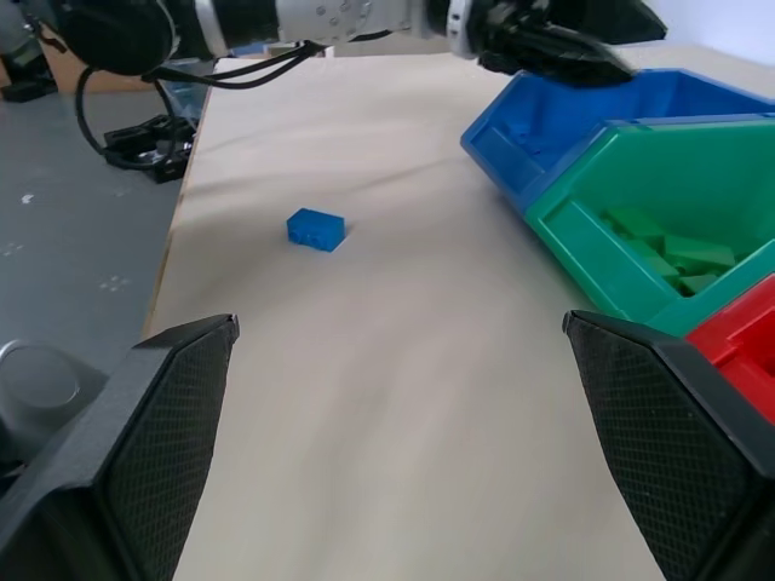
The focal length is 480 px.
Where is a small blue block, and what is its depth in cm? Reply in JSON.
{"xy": [313, 229], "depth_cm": 29.6}
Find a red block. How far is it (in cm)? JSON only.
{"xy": [735, 338], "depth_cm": 16.8}
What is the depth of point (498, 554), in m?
0.157
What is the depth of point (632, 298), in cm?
21.1
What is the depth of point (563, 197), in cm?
25.9
